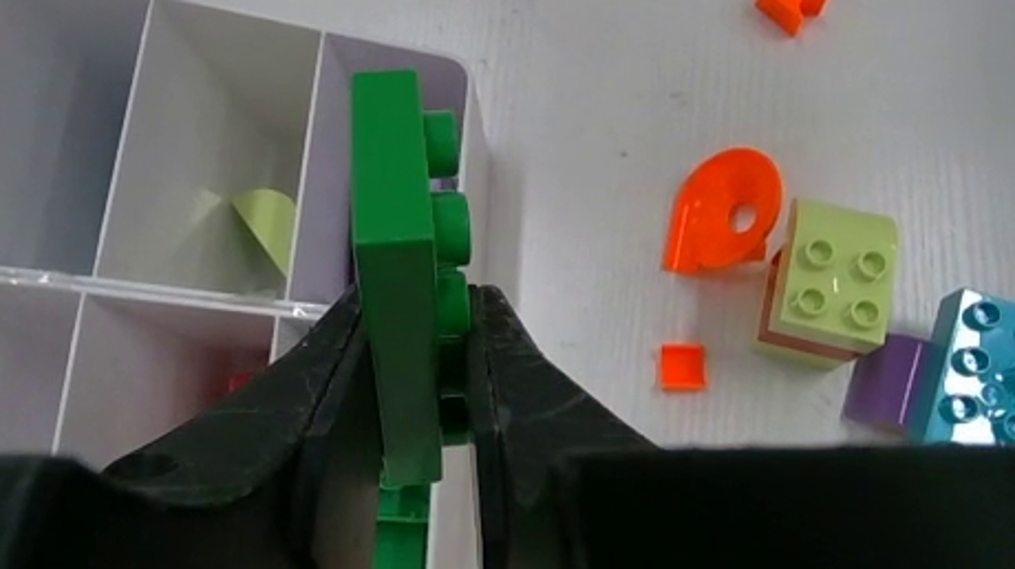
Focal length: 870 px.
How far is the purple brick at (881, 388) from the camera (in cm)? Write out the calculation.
True size ≈ 3.3 cm
Opposite edges: (871, 424), (898, 333)
Size in the image = √((898 - 871)² + (424 - 333)²) = 95 px
Depth = focal length × true size / size in the image = 870 × 3.3 / 95 = 30.2 cm
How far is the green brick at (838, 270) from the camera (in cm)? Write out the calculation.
True size ≈ 4.4 cm
Opposite edges: (824, 342), (851, 210)
Size in the image = √((851 - 824)² + (342 - 210)²) = 135 px
Depth = focal length × true size / size in the image = 870 × 4.4 / 135 = 28.4 cm
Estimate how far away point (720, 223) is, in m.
0.331
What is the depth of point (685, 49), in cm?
36.5
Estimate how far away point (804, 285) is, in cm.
27.0
